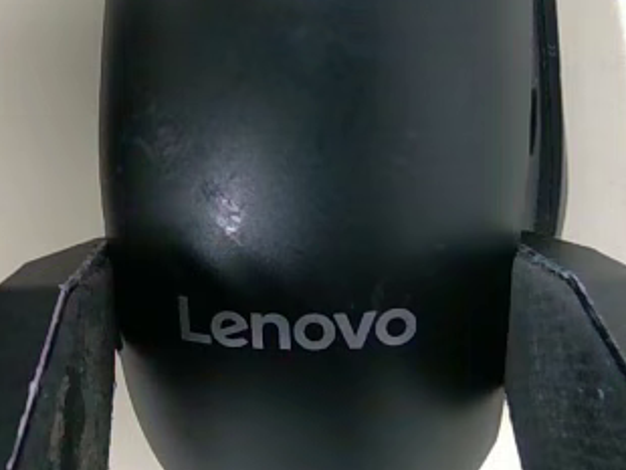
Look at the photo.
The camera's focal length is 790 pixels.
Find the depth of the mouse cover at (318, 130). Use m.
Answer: 0.09 m.
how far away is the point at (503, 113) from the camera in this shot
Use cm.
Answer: 9 cm.
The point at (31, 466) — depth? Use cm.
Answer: 6 cm.
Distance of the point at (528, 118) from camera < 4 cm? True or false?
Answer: False.
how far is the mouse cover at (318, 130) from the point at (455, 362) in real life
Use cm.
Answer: 3 cm.
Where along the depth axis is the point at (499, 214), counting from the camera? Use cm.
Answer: 9 cm.
